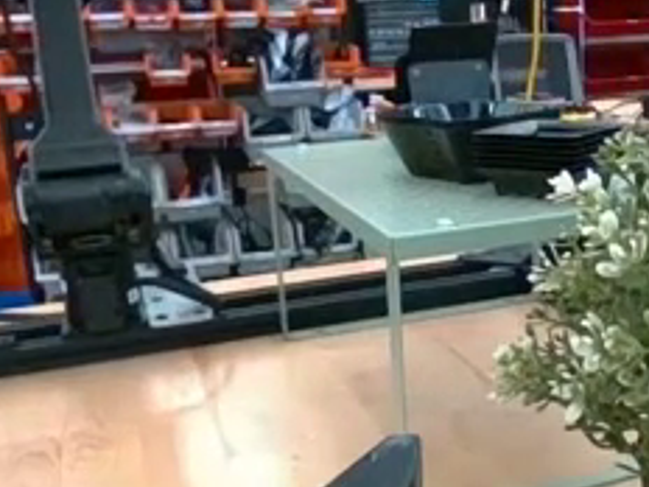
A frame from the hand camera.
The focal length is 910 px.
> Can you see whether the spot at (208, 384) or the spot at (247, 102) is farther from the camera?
spot at (247, 102)
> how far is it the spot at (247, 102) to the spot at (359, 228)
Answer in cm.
183.9
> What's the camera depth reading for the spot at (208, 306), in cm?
78.3
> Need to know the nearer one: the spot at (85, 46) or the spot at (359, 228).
spot at (359, 228)
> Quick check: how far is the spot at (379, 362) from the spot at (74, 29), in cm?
36.1
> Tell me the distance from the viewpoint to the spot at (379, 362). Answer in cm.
68.2
